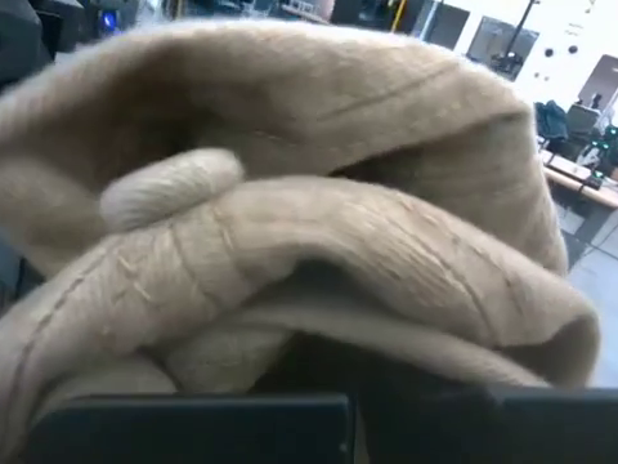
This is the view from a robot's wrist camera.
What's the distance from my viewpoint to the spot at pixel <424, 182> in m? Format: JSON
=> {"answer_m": 0.074}
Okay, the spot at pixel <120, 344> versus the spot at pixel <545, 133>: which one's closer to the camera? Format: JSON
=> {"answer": "spot at pixel <120, 344>"}
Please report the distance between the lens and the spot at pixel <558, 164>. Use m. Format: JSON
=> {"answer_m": 2.291}
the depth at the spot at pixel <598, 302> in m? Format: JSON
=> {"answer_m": 2.881}
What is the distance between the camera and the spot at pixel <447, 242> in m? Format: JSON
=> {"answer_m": 0.062}
